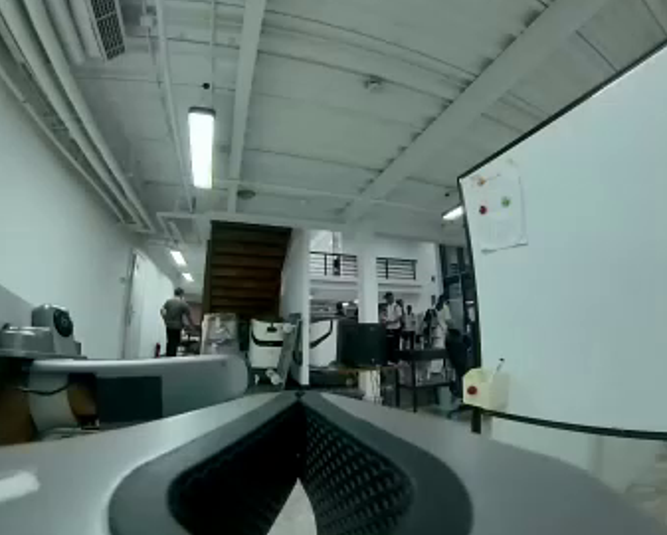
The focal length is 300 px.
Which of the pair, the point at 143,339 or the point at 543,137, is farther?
the point at 143,339

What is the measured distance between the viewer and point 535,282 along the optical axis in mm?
815

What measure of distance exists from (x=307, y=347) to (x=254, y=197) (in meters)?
2.14

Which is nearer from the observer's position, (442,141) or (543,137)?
(543,137)

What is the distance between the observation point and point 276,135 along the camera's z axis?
8.514 feet

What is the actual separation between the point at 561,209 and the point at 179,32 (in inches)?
84.93

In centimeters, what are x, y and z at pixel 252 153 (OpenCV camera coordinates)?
(-81.8, -116.6, 285.1)

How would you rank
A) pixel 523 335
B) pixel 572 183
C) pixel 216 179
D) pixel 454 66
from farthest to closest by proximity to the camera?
pixel 216 179 → pixel 454 66 → pixel 523 335 → pixel 572 183

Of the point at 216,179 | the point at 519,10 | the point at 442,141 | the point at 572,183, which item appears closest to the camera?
the point at 572,183

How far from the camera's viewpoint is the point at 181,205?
11.639 feet

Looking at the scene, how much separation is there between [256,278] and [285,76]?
3635 millimetres

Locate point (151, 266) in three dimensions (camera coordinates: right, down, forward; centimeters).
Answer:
(-310.5, -0.3, 456.8)

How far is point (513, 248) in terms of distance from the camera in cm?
89.0

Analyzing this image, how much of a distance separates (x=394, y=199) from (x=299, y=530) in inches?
141.97

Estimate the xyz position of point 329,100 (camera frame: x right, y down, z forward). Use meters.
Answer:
(-0.015, -1.323, 2.171)

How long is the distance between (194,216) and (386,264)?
9.319 ft

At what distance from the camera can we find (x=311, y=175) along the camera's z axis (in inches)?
130.82

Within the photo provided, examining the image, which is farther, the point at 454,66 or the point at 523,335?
the point at 454,66

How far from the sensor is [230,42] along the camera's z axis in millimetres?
1556

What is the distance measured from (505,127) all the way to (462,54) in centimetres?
101.9

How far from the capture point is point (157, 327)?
477.4 centimetres

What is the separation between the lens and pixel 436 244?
4831 millimetres

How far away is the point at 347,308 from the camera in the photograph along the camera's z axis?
4504 millimetres
